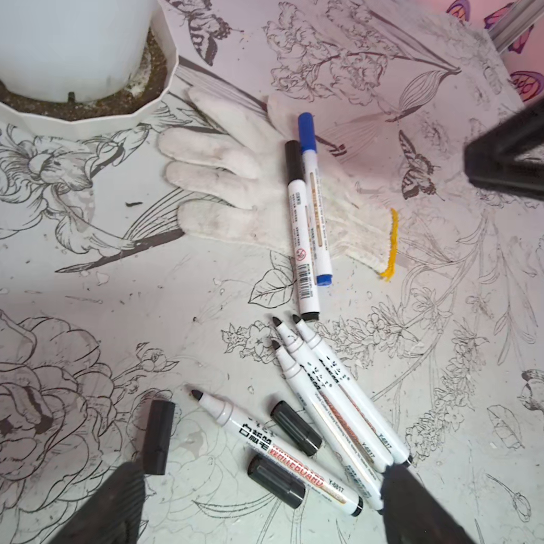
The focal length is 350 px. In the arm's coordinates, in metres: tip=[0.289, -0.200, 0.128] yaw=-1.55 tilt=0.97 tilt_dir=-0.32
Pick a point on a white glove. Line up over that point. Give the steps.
White glove: at (252, 185)
Going straight down, the gripper lands at: (171, 469)
Offset right in the picture ≈ 0.039 m
Offset up in the picture ≈ 0.183 m
Picture right, in the arm's axes = (cos(yaw), sin(yaw)) = (cos(-1.55), sin(-1.55)) = (0.021, -1.000)
Picture up, in the arm's axes = (-sin(yaw), cos(yaw)) = (1.000, 0.021)
Move = offset right × picture right + offset up × picture up = 0.039 × (0.021, -1.000) + 0.183 × (1.000, 0.021) = (0.184, -0.035) m
Target = tip + move = (0.289, -0.200) + (0.184, -0.035) = (0.473, -0.235) m
Distance to move = √(0.184² + (-0.035)²) = 0.187 m
Lined up before moving (within 0.02 m)? 0.187 ≥ 0.02, so no
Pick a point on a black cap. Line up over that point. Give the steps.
Black cap: at (266, 472)
Going straight down, the gripper lands at: (171, 469)
Offset right in the picture ≈ 0.052 m
Offset up in the picture ≈ -0.002 m
Picture right, in the arm's axes = (cos(yaw), sin(yaw)) = (cos(-1.55), sin(-1.55)) = (0.021, -1.000)
Picture up, in the arm's axes = (-sin(yaw), cos(yaw)) = (1.000, 0.021)
Move = offset right × picture right + offset up × picture up = 0.052 × (0.021, -1.000) + (-0.002) × (1.000, 0.021) = (-0.001, -0.052) m
Target = tip + move = (0.289, -0.200) + (-0.001, -0.052) = (0.288, -0.252) m
Distance to move = √((-0.001)² + (-0.052)²) = 0.052 m
Lined up before moving (within 0.02 m)? 0.052 ≥ 0.02, so no
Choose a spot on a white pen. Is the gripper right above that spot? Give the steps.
White pen: at (227, 413)
Going straight down, the gripper lands at: (171, 469)
Offset right in the picture ≈ 0.027 m
Offset up in the picture ≈ 0.027 m
Picture right, in the arm's axes = (cos(yaw), sin(yaw)) = (cos(-1.55), sin(-1.55)) = (0.021, -1.000)
Picture up, in the arm's axes = (-sin(yaw), cos(yaw)) = (1.000, 0.021)
Move = offset right × picture right + offset up × picture up = 0.027 × (0.021, -1.000) + 0.027 × (1.000, 0.021) = (0.028, -0.026) m
Target = tip + move = (0.289, -0.200) + (0.028, -0.026) = (0.317, -0.226) m
Distance to move = √(0.028² + (-0.026)²) = 0.038 m
Lined up (within 0.02 m)? 0.038 ≥ 0.02, so no
